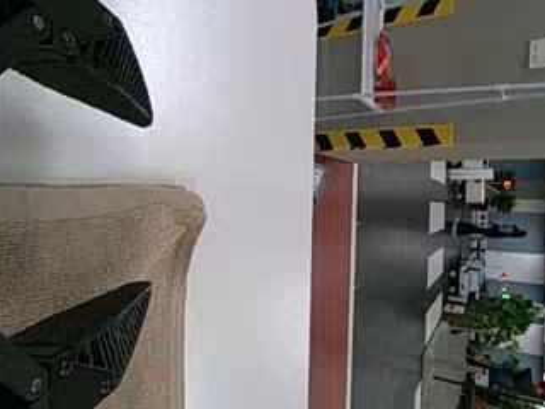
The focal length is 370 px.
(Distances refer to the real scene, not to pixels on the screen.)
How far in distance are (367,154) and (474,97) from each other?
0.74 meters

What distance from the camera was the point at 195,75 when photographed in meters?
0.27

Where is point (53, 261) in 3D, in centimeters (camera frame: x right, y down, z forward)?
(-10.9, 2.8, 18.8)

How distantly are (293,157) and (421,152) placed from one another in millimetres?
1916

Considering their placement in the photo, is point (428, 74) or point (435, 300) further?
point (435, 300)

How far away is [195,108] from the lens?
26.8cm

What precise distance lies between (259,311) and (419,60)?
181.6 centimetres

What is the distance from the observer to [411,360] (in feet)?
16.61

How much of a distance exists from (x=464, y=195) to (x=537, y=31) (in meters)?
8.75

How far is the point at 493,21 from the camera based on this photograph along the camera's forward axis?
161.7 centimetres

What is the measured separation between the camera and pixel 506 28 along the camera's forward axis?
1.59 meters

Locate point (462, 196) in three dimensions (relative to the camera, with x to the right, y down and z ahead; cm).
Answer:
(501.6, -20.4, 945.5)

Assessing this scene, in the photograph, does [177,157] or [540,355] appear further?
[540,355]

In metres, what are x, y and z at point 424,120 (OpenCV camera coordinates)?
(0.748, -0.414, 1.766)

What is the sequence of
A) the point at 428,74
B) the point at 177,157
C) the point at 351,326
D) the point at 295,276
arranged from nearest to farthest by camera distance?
the point at 177,157 < the point at 295,276 < the point at 428,74 < the point at 351,326

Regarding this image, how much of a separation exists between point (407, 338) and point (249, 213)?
5.27 metres

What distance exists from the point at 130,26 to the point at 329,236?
2.48 m

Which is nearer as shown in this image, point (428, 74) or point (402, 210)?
point (428, 74)

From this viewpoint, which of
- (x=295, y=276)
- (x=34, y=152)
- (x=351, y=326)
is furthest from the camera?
(x=351, y=326)

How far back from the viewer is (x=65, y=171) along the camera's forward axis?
0.637 ft

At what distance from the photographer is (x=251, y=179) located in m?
0.33

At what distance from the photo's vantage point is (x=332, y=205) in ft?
8.66

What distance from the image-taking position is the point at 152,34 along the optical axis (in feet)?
0.77
